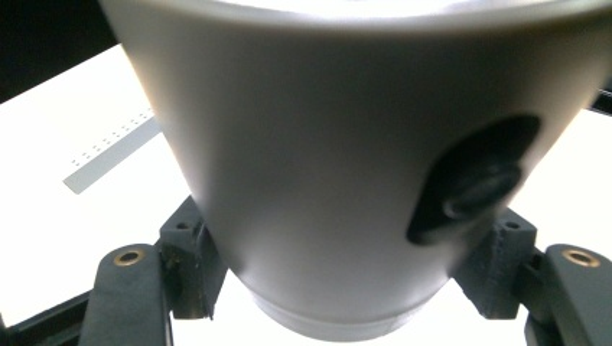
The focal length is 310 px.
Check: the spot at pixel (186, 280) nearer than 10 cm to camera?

Yes

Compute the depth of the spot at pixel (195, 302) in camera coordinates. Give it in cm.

7.6 cm

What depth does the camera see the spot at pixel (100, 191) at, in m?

0.250 m

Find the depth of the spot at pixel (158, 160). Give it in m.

0.269 m

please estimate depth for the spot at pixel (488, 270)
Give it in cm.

7.4 cm

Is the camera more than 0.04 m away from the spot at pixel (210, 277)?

Yes

